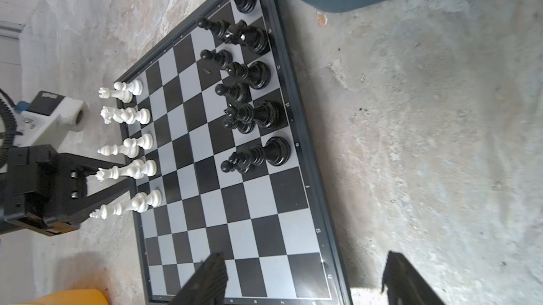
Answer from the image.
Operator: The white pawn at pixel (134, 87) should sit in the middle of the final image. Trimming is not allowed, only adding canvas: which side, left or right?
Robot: Left
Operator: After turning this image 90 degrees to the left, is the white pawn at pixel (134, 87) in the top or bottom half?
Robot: Bottom
